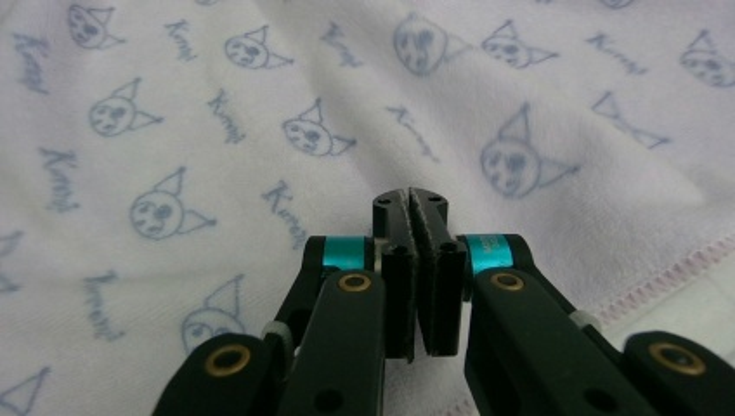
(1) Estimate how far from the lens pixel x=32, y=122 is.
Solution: 17cm.
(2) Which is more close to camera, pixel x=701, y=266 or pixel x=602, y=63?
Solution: Pixel x=701, y=266.
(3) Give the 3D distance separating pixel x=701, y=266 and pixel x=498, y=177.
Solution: 7cm.
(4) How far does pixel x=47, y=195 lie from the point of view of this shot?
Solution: 16cm.
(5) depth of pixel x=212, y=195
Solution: 16cm.
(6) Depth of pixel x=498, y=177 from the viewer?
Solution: 15cm.
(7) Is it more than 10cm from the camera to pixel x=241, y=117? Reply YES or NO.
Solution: YES.
